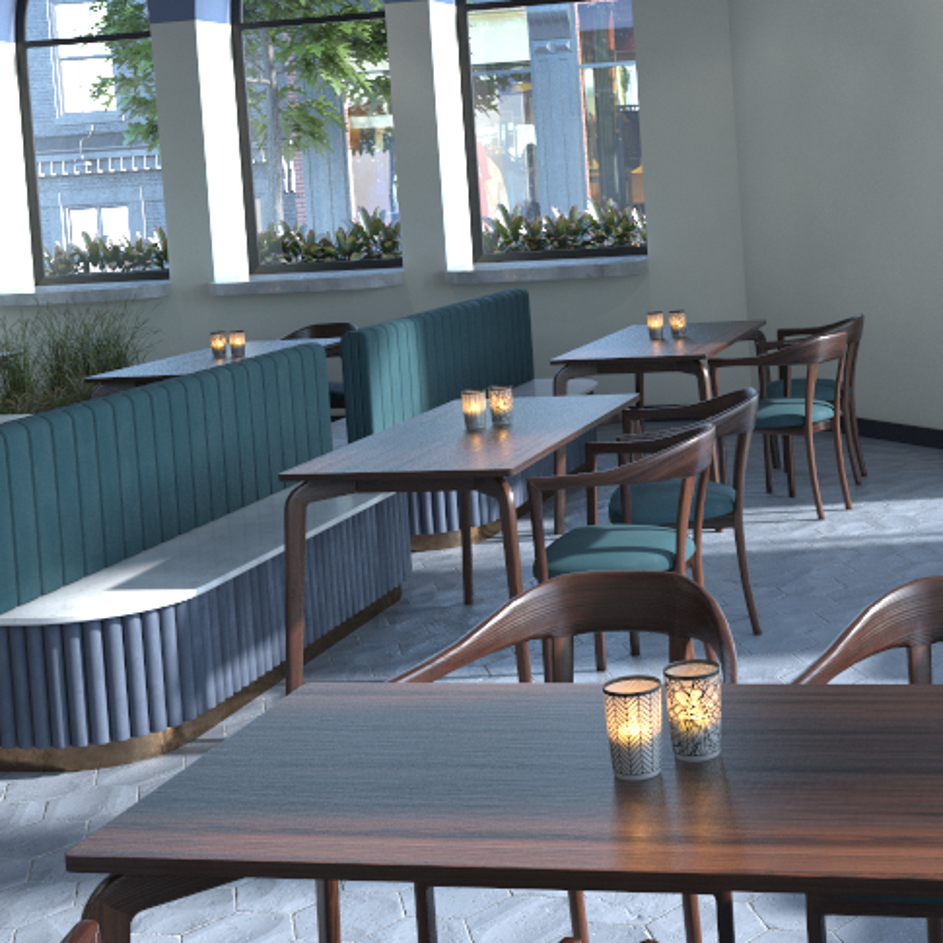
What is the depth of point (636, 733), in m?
2.254
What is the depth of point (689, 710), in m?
2.312
